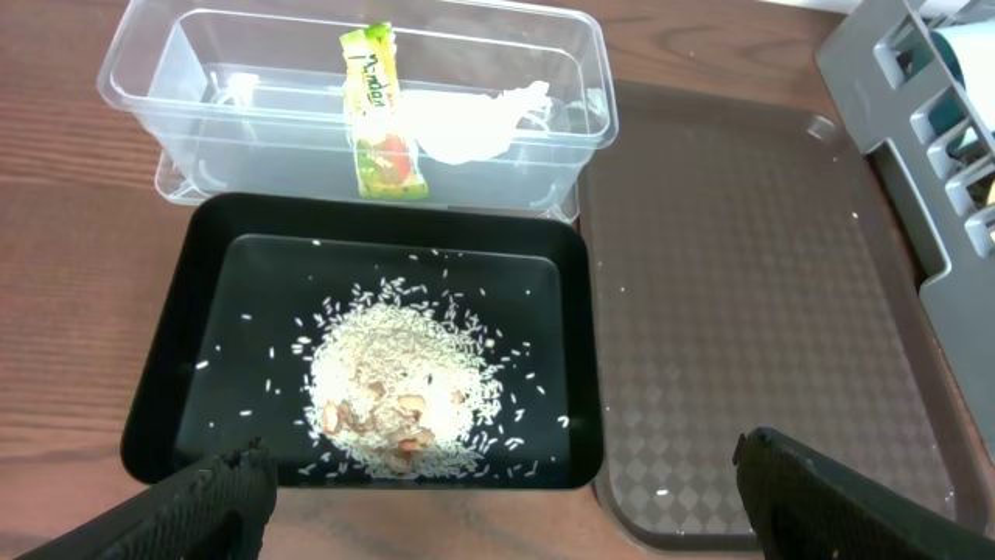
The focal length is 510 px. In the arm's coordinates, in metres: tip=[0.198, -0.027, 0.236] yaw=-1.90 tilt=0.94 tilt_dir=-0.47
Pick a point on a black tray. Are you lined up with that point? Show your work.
Black tray: pixel (277, 254)
Spot straight below the gripper: (424, 514)
Gap right in the image ≈ -0.119 m
Gap up in the image ≈ 0.170 m
Image right, in the arm's axes = (cos(yaw), sin(yaw)) = (cos(-1.90), sin(-1.90)) = (-0.323, -0.946)
Image up, in the arm's axes = (-sin(yaw), cos(yaw)) = (0.946, -0.323)
Move = gap right · image right + gap up · image up = -0.119 · (-0.323, -0.946) + 0.170 · (0.946, -0.323) = (0.199, 0.058) m
New position = tip + move = (0.198, -0.027) + (0.199, 0.058) = (0.397, 0.031) m
Distance to move = √(0.199² + 0.058²) = 0.207 m
Lined up (within 0.02 m)? 0.207 ≥ 0.02, so no
